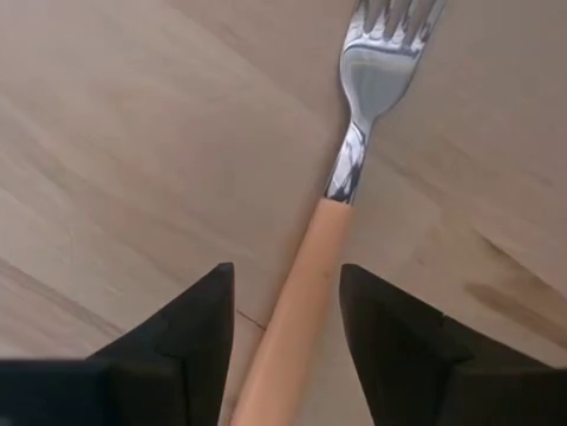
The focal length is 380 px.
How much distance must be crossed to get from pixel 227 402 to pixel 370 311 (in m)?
0.079

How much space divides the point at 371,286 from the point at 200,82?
75mm

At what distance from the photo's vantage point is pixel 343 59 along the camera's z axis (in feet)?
0.377

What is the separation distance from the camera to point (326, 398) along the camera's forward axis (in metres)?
0.140

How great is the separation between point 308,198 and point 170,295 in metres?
0.055

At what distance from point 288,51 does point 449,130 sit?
0.055m

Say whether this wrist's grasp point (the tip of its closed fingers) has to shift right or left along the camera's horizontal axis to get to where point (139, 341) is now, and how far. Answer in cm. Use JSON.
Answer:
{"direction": "left", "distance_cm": 2.4}

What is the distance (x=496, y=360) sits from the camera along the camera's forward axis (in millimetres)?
57

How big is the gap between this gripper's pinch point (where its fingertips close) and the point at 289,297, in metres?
0.017

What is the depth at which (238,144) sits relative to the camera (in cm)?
11.7

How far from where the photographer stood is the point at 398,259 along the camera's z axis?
13.1 centimetres

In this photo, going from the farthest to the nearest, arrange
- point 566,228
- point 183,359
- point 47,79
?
point 566,228 > point 47,79 > point 183,359

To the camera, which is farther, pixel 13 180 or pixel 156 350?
pixel 13 180

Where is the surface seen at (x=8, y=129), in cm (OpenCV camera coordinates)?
(-8.2, -2.5, 10.8)

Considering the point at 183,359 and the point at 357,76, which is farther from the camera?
the point at 357,76

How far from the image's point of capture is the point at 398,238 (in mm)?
129

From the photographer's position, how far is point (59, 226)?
11.6 centimetres

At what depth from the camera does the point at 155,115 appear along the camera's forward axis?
0.112m

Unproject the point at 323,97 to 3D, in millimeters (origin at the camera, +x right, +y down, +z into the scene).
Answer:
(12, -35, 117)

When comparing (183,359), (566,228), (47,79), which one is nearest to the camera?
(183,359)

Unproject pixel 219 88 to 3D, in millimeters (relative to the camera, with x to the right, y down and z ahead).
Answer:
(-19, -37, 113)

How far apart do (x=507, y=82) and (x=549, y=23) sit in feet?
0.065

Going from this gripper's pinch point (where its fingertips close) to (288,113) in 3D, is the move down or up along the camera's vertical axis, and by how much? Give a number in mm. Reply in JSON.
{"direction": "up", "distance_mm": 48}

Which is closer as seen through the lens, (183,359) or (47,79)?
(183,359)

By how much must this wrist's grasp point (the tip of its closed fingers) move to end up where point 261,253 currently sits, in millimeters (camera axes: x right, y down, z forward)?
(-9, -5, 15)

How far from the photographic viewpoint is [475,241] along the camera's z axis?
0.435 ft

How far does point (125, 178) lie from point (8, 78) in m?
0.043
